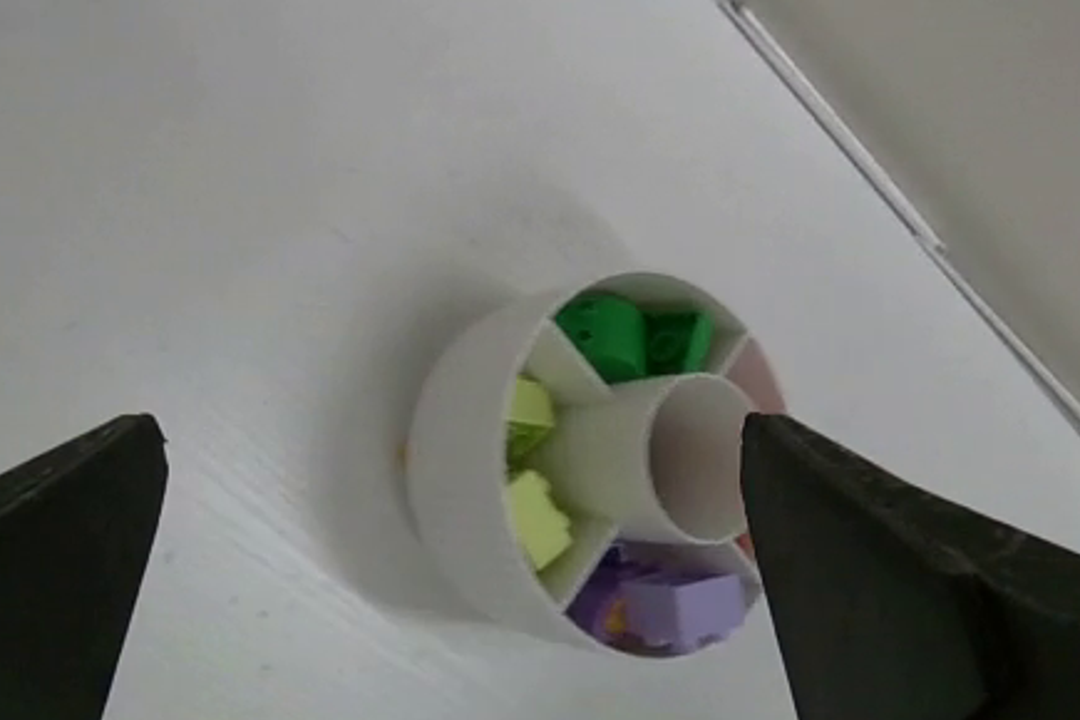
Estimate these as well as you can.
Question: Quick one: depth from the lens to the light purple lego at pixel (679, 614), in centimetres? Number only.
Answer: 33.7

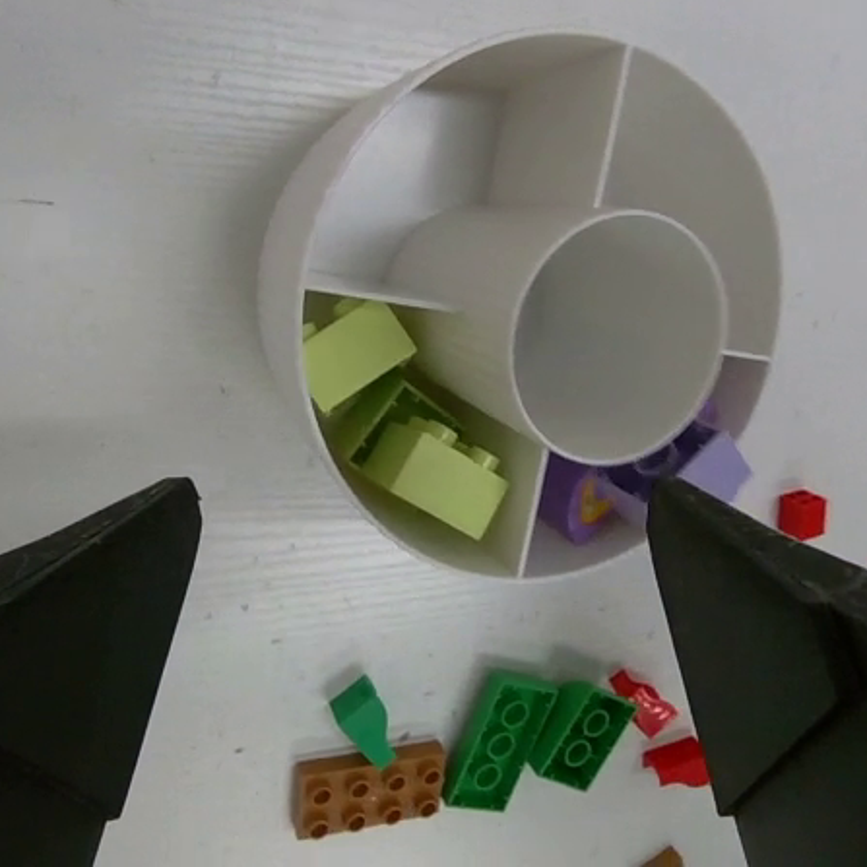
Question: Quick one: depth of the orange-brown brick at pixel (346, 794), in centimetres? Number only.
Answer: 31.6

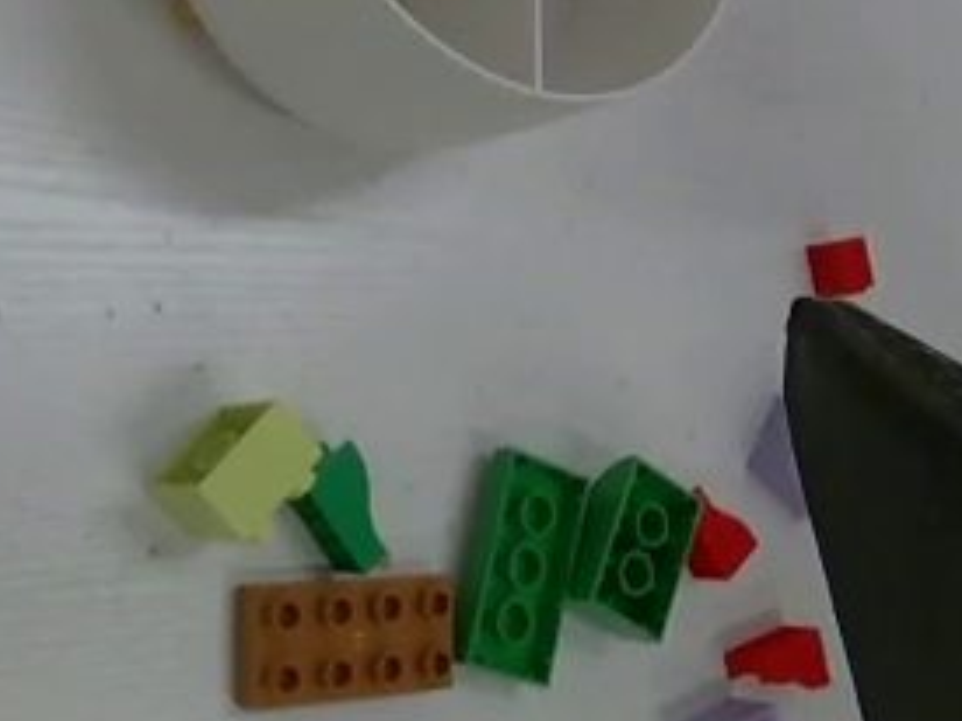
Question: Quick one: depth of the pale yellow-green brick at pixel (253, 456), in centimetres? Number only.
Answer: 34.2

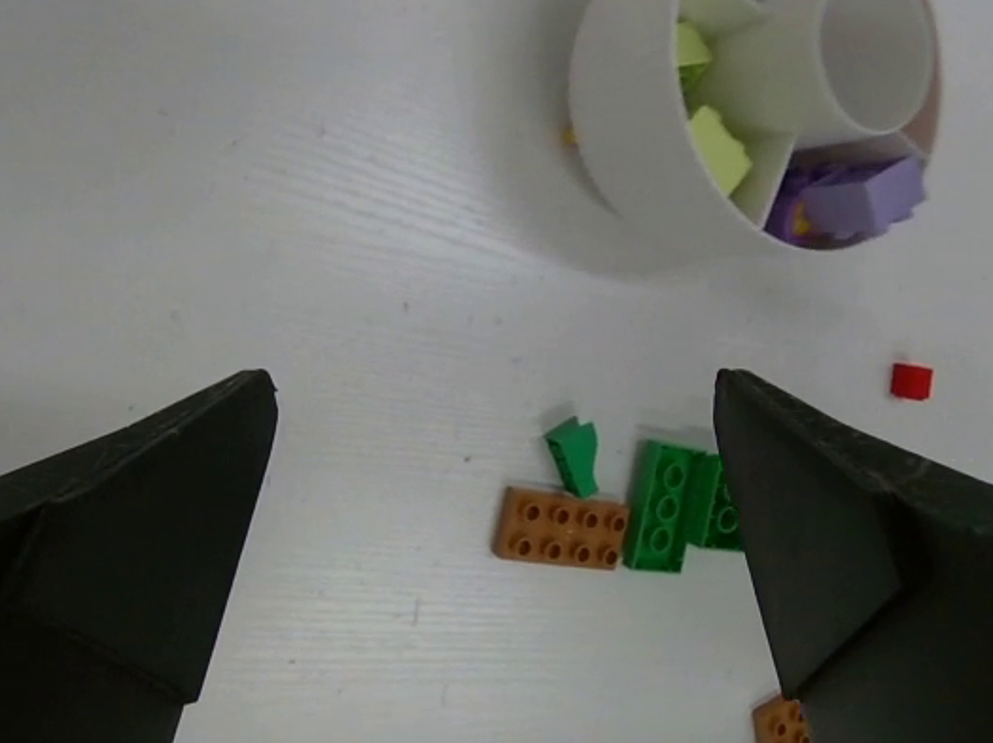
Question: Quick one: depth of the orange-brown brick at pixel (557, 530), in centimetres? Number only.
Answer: 34.0

